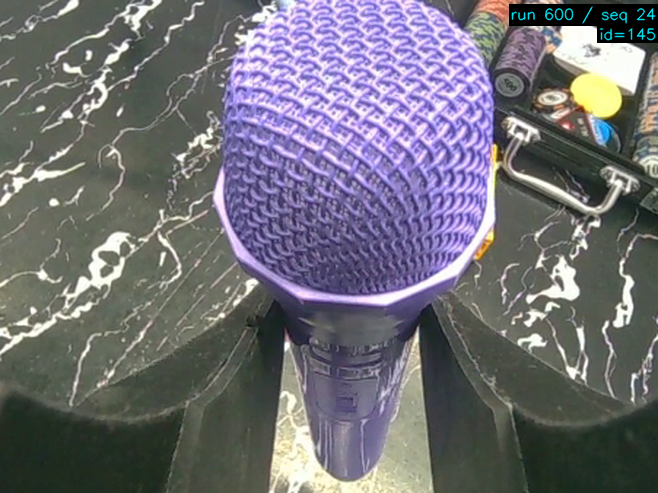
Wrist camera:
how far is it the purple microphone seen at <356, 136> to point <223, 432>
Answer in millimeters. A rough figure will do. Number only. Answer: 43
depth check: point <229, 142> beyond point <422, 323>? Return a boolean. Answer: False
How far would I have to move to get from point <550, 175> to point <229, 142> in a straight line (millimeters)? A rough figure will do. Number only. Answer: 477
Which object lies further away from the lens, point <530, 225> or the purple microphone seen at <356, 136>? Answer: point <530, 225>
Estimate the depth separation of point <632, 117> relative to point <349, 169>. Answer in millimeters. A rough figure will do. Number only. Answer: 451
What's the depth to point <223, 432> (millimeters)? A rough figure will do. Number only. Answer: 78
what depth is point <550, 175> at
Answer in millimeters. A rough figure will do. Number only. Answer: 507
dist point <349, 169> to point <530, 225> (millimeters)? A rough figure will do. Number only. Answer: 438
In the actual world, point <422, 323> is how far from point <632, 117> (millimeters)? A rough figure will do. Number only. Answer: 501
